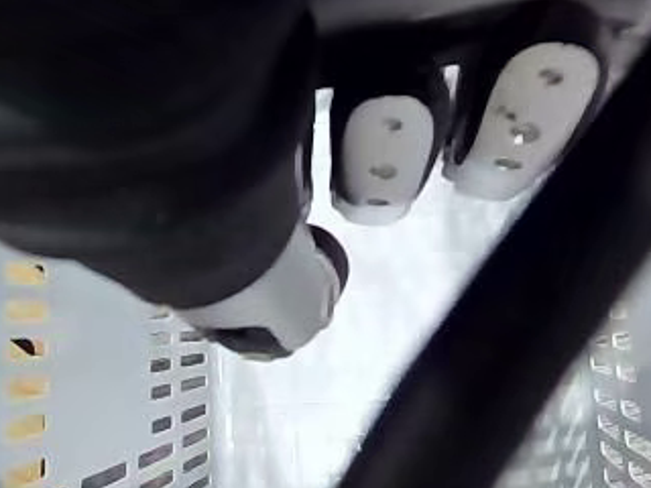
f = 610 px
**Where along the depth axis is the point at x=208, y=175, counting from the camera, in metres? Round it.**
0.07 metres

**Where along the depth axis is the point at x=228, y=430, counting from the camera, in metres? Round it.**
0.39 metres

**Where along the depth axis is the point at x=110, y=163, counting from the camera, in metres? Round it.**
0.06 metres

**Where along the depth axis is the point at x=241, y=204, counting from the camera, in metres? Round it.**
0.07 metres

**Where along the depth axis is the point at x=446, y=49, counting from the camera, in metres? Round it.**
0.09 metres

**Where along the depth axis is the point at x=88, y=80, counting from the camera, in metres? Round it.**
0.05 metres

